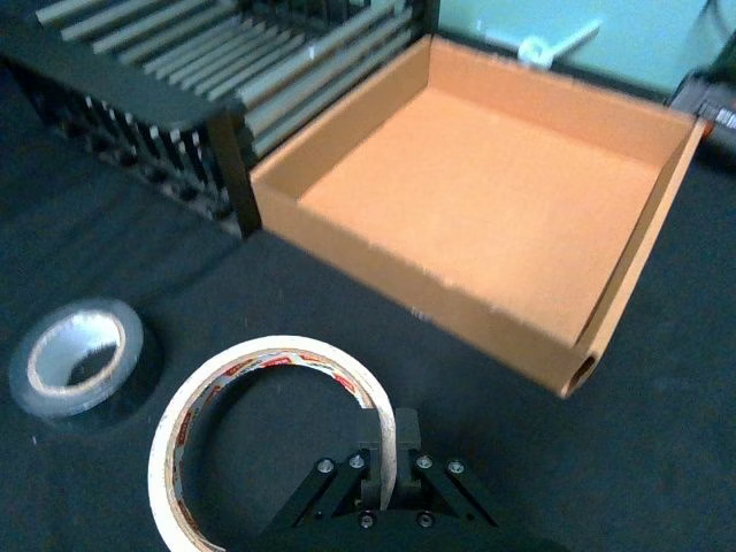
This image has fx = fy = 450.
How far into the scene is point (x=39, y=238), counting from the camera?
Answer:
27.9 cm
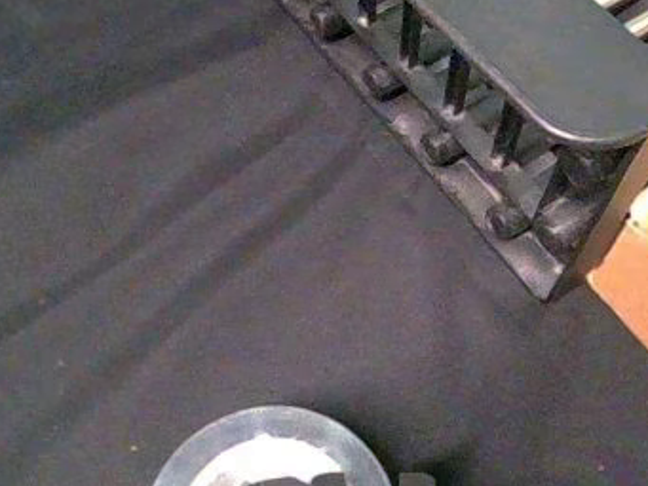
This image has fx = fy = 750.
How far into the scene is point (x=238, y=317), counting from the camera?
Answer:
21.6 cm
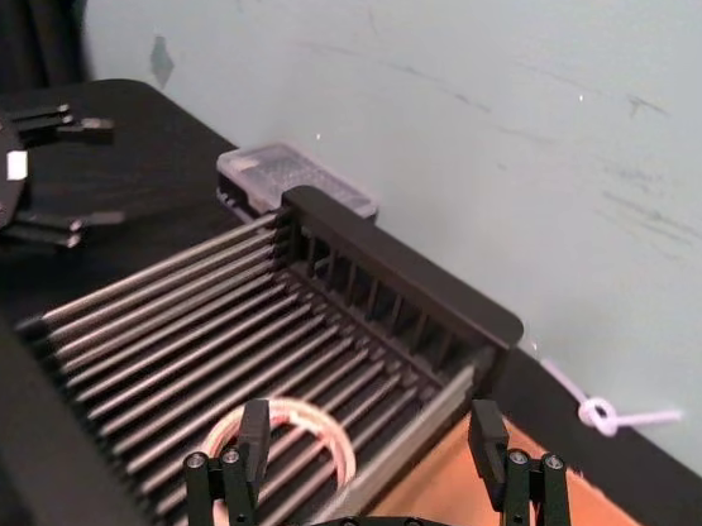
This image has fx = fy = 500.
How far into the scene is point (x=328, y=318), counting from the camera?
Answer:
40.9 cm
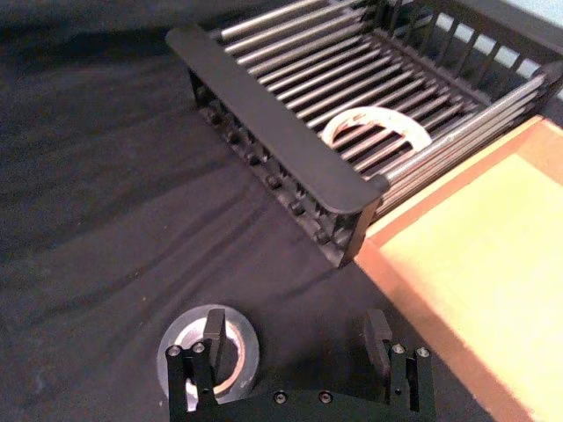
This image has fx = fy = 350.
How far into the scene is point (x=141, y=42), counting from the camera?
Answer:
41.3 cm
